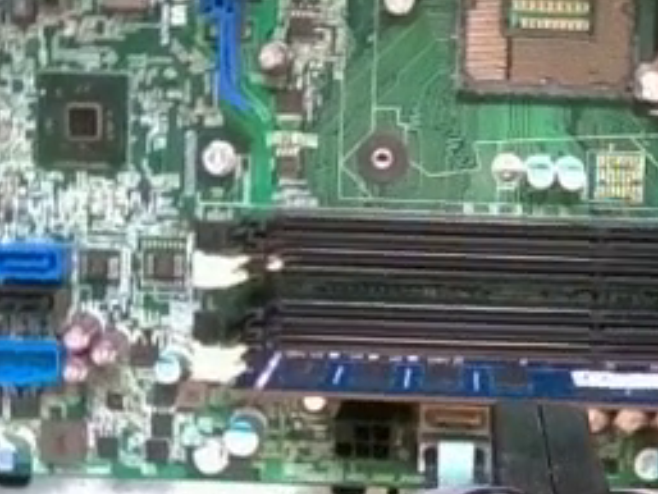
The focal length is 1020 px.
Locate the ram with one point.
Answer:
(541, 382)

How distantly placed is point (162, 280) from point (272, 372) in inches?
1.49

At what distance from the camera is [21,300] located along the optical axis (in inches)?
9.85

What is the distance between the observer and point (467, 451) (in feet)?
0.751

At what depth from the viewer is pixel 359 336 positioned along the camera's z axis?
244mm

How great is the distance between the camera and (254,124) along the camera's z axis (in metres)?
0.244

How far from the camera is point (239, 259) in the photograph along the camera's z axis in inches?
9.21

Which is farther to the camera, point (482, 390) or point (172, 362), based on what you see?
point (172, 362)

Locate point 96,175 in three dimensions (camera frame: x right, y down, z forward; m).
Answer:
(-0.055, -0.018, 0.251)

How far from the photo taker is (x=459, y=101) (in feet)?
0.778

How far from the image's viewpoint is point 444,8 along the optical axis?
234 millimetres

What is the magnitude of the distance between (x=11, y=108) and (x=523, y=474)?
0.164 m

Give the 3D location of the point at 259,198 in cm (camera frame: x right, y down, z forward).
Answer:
(-1.6, -1.2, 24.7)

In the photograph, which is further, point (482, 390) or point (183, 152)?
point (183, 152)

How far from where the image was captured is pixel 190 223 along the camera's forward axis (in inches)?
9.85

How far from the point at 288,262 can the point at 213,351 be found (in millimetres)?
26

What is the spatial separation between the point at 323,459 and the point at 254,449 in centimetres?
1.8
